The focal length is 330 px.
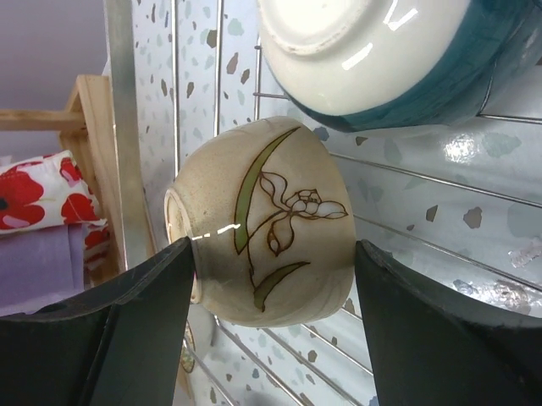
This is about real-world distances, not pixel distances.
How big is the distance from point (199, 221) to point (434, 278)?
0.132m

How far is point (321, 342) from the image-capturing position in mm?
260

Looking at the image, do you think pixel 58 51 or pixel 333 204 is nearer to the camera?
pixel 333 204

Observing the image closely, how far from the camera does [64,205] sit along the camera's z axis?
0.272 m

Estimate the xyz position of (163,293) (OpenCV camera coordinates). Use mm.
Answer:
(-37, 27, 106)

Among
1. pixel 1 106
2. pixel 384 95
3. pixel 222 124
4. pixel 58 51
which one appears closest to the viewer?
pixel 384 95

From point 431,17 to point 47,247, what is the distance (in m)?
0.360

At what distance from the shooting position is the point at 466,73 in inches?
3.85

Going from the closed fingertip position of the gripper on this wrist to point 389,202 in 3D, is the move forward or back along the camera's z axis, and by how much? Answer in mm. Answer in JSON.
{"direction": "forward", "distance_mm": 47}

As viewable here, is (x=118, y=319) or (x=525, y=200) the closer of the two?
(x=118, y=319)

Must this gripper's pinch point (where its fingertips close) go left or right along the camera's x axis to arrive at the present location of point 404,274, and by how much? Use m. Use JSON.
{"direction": "right", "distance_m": 0.040}

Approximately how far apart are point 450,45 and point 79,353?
0.381 ft

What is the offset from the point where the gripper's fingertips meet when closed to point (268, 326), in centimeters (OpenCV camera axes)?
(-0.3, 3.7, 0.4)

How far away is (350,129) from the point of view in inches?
5.13

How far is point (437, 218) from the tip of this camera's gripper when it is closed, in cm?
9.2

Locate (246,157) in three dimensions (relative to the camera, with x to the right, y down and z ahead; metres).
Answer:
(-0.014, -0.022, 0.144)

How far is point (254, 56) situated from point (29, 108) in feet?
1.689

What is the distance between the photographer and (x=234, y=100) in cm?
28.9

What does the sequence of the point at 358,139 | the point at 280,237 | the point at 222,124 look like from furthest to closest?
the point at 222,124 > the point at 358,139 > the point at 280,237

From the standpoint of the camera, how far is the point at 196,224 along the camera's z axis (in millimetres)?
140

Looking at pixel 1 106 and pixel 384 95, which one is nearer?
pixel 384 95

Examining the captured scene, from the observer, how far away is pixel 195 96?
334 mm

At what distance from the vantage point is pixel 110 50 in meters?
0.177

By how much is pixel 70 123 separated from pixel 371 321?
0.578 metres

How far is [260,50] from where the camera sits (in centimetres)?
25.5

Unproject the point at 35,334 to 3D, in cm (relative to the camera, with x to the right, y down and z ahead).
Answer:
(-3.8, 2.0, 5.2)

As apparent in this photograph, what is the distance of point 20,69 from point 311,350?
22.82 inches
